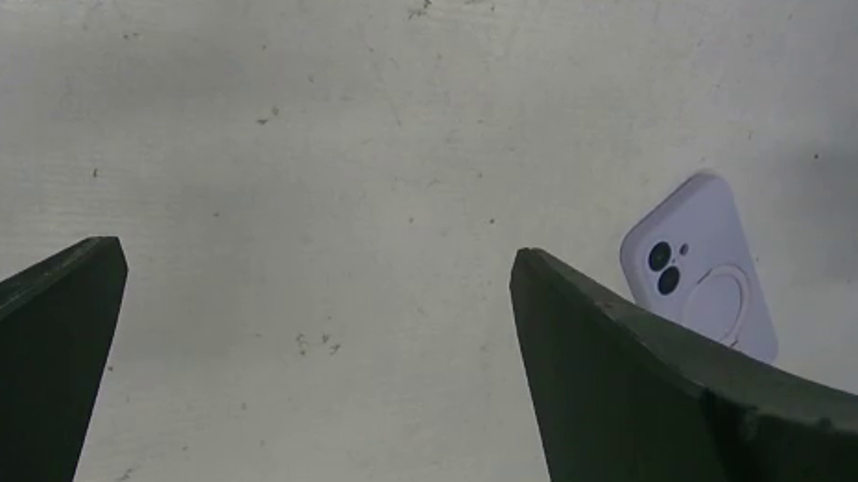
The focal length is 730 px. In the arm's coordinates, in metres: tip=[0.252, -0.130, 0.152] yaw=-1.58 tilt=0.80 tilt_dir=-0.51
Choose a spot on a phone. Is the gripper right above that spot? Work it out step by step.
Phone: pixel (689, 268)
Where the gripper would land: (169, 153)
Error right in the image ≈ 0.286 m
Error up in the image ≈ -0.086 m
Image right, in the arm's axes = (cos(yaw), sin(yaw)) = (cos(-1.58), sin(-1.58)) = (-0.009, -1.000)
Image up, in the arm's axes = (-sin(yaw), cos(yaw)) = (1.000, -0.009)
Move = error right * image right + error up * image up = 0.286 * (-0.009, -1.000) + (-0.086) * (1.000, -0.009) = (-0.089, -0.285) m
Target = tip + move = (0.252, -0.130) + (-0.089, -0.285) = (0.163, -0.415) m
Distance to move = sqrt((-0.089)^2 + (-0.285)^2) = 0.299 m
Lined up (within 0.02 m)? 0.299 >= 0.02, so no
